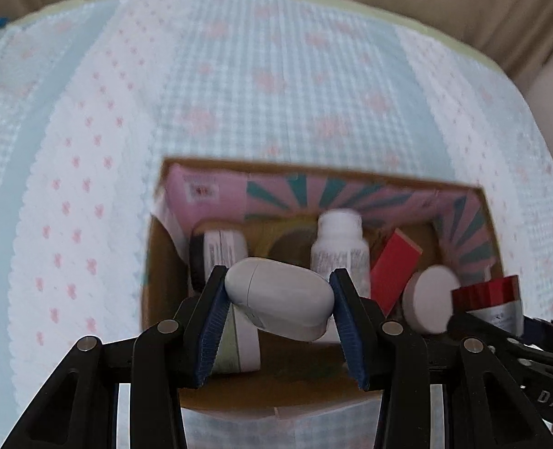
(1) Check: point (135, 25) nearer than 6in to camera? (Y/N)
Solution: N.
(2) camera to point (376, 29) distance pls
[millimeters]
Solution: 480mm.
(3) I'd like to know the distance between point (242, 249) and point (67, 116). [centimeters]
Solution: 31.6cm.
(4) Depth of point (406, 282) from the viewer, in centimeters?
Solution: 25.5cm.
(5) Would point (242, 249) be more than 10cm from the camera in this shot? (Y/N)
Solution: Y.
